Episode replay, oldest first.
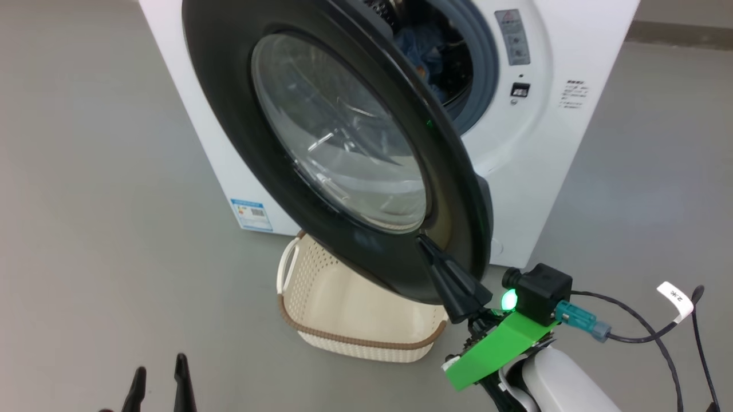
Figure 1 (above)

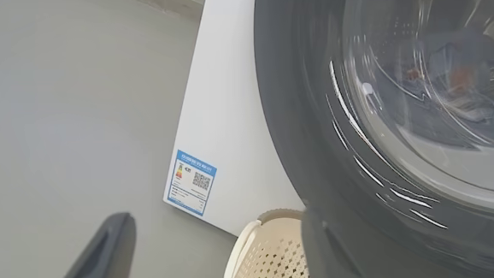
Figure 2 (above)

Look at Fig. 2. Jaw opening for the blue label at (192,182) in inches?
2.4
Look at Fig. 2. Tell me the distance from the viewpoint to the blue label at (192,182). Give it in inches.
23.6
